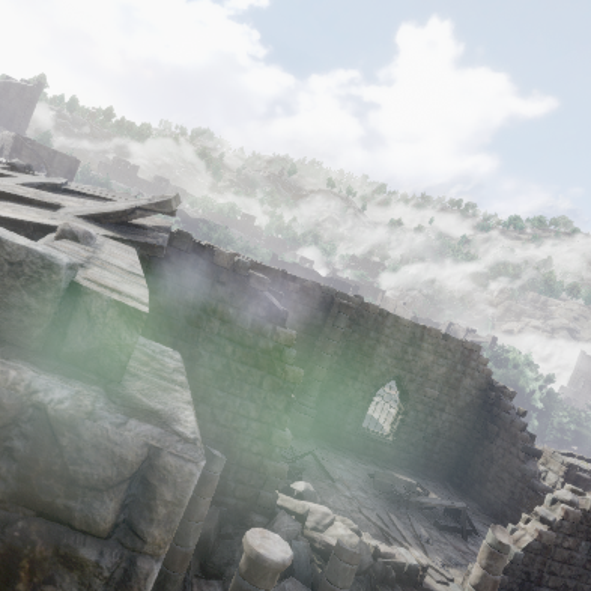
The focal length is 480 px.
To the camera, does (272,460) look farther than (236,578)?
Yes

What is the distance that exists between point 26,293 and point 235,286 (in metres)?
10.4

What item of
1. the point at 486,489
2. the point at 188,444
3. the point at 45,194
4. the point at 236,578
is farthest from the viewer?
the point at 486,489

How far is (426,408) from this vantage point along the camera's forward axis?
84.1ft

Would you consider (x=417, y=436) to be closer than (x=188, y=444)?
No

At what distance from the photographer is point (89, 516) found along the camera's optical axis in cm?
164

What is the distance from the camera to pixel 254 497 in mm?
13180

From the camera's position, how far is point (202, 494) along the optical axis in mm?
9529

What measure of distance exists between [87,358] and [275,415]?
37.4 feet

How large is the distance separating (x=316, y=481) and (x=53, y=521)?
61.3ft

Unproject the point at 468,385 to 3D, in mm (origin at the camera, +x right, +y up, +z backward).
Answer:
(8482, -4368, -26222)

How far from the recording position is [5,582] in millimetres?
1590

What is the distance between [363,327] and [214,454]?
604 inches

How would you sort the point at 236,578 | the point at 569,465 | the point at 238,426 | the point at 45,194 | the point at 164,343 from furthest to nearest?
the point at 569,465
the point at 238,426
the point at 164,343
the point at 45,194
the point at 236,578

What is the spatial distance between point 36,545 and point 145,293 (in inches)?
45.0

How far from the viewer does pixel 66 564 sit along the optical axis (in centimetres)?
164

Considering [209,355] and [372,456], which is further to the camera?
[372,456]

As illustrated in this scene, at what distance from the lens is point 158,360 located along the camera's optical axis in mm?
2542

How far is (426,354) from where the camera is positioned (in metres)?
25.2

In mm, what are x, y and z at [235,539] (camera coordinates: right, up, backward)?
(-1599, -6016, -12706)

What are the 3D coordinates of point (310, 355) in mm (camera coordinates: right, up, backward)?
(559, -2717, -23278)

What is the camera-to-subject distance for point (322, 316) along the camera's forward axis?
23298 millimetres

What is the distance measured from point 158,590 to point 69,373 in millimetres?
9622
